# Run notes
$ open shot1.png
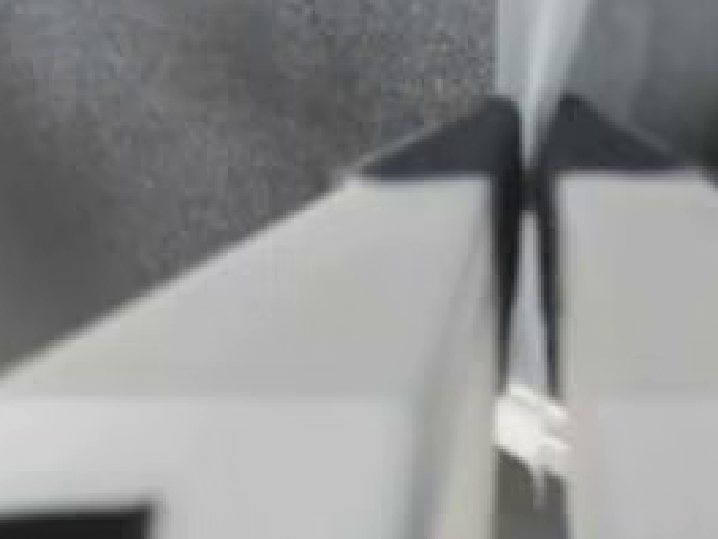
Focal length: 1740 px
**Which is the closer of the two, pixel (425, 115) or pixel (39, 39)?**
pixel (425, 115)

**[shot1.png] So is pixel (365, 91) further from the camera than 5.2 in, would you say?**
yes

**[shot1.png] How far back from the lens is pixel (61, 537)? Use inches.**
approx. 2.5 in

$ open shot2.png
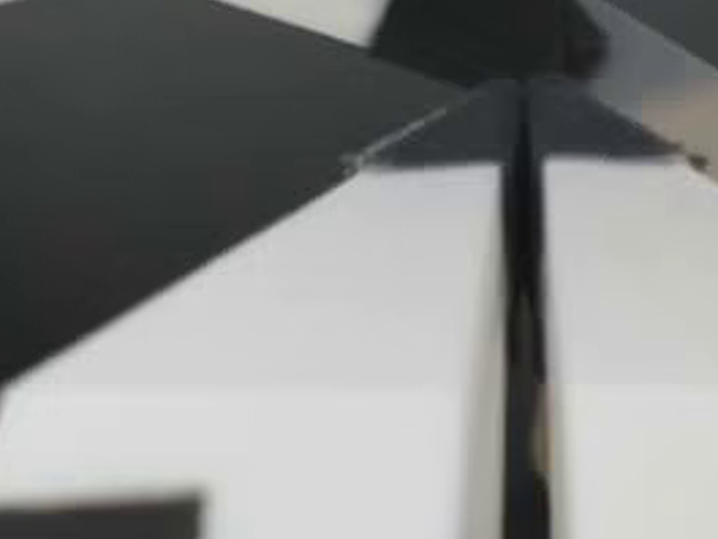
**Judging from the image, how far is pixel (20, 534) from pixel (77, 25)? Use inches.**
approx. 13.3 in

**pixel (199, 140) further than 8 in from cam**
yes

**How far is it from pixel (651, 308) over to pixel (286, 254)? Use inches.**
approx. 0.8 in

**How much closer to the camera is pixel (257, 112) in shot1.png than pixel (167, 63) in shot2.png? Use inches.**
3.2 in

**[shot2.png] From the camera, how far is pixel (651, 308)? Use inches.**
approx. 3.0 in

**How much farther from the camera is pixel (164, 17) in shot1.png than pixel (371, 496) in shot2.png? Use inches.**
9.9 in

